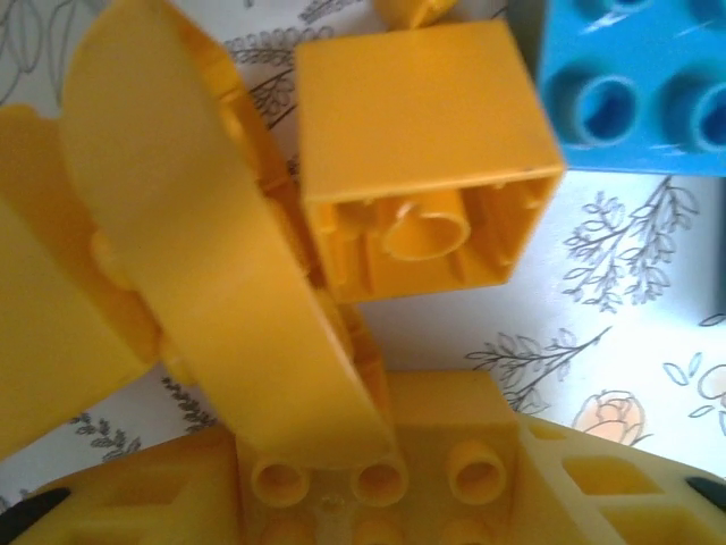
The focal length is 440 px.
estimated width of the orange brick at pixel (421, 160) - 3 cm
